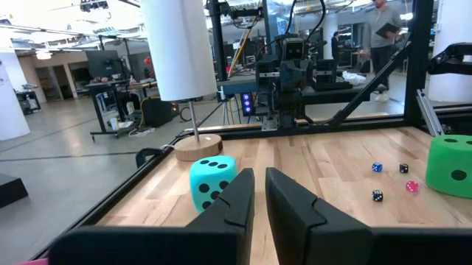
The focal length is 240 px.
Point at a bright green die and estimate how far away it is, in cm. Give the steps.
Location: (450, 159)
Edge pixels: (448, 135), (448, 193)
Span in the image = 193 - 135 = 58 px
Real span: about 9.6 cm
Distance = focal length * real span / span in the image = 240 * 9.6 / 58 = 39.7 cm
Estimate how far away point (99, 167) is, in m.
2.846
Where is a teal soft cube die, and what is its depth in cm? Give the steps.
Location: (214, 170)
Edge pixels: (191, 195), (227, 156)
Span in the image = sqrt((227 - 191)^2 + (195 - 156)^2) = 53 px
Real span: about 9.1 cm
Distance = focal length * real span / span in the image = 240 * 9.1 / 53 = 41.2 cm
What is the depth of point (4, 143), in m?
4.357
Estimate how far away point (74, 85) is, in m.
5.476
